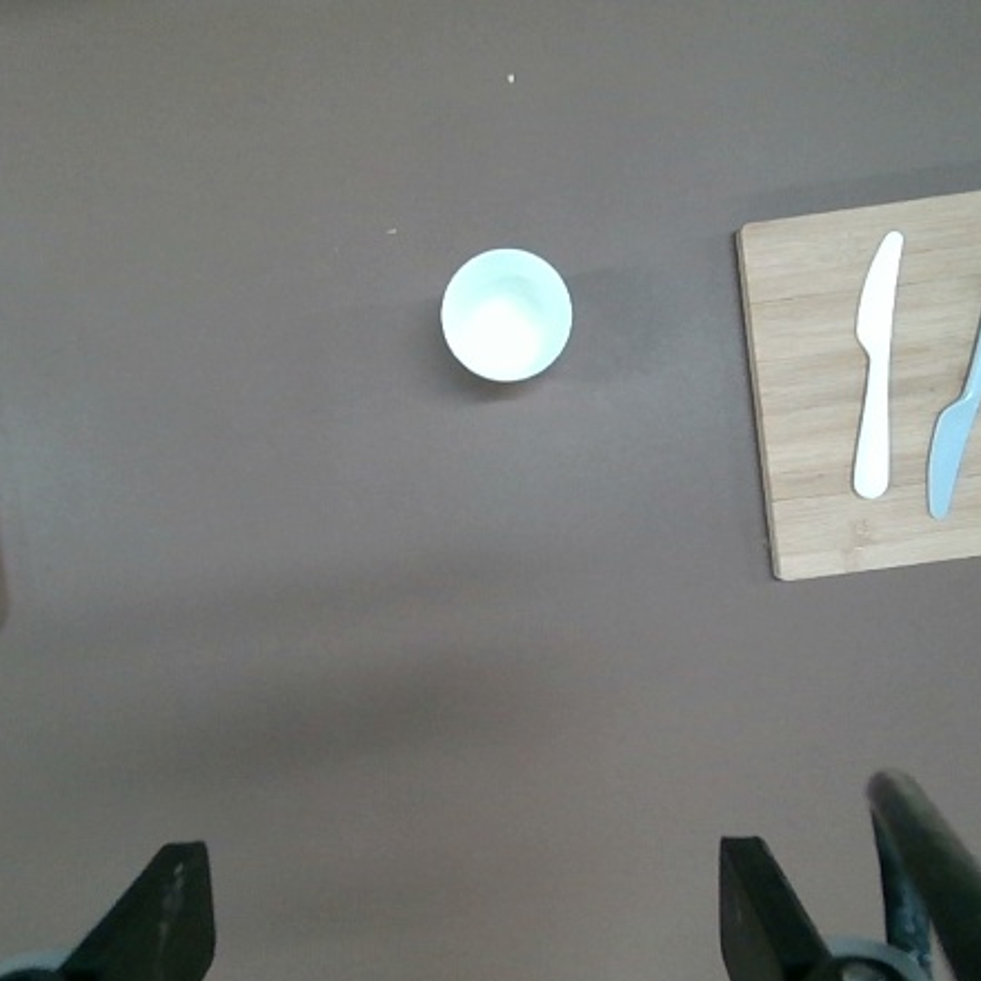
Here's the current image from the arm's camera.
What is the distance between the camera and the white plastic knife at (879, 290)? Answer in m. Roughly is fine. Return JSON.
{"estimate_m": 0.56}
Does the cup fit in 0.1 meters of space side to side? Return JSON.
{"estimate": true}
